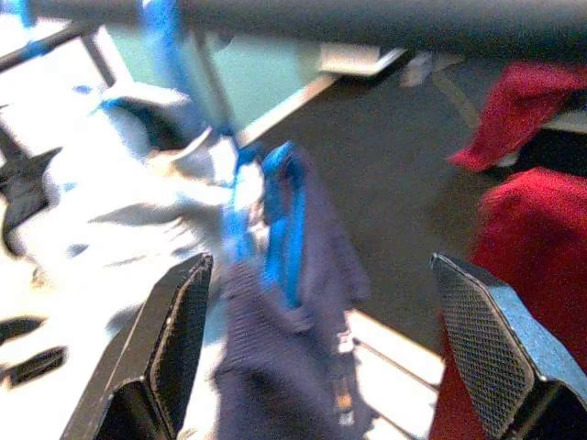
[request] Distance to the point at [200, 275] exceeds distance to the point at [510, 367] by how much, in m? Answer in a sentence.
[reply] The offset in depth of the point at [200, 275] relative to the point at [510, 367] is 0.024 m.
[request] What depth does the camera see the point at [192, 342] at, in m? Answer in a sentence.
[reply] In camera coordinates, the point at [192, 342] has a depth of 0.088 m.
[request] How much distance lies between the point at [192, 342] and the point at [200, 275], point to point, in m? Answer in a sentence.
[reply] The distance separating the point at [192, 342] and the point at [200, 275] is roughly 0.017 m.
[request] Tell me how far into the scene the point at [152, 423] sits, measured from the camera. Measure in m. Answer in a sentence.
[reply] By my estimate, the point at [152, 423] is 0.072 m from the camera.
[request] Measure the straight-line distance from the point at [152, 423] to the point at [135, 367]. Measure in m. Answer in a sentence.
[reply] The Euclidean distance from the point at [152, 423] to the point at [135, 367] measures 0.016 m.
